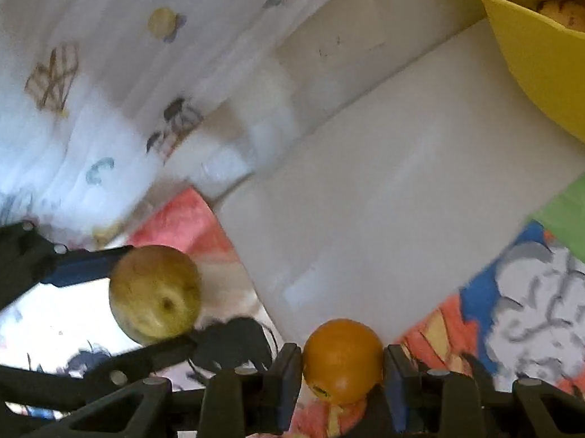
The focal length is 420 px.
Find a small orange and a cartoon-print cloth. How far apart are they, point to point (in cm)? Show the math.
Small orange: pixel (342, 355), depth ≈ 13.8 cm
Cartoon-print cloth: pixel (71, 16), depth ≈ 12.9 cm
Difference in the image plane ≈ 17.8 cm
Depth difference = 13.8 − 12.9 = 0.9 cm
Total distance = √(difference in the image plane² + depth difference²) = √(17.8² + 0.9²) = 17.8 cm
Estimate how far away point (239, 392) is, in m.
0.085
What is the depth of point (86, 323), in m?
0.255
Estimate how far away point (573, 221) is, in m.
0.172
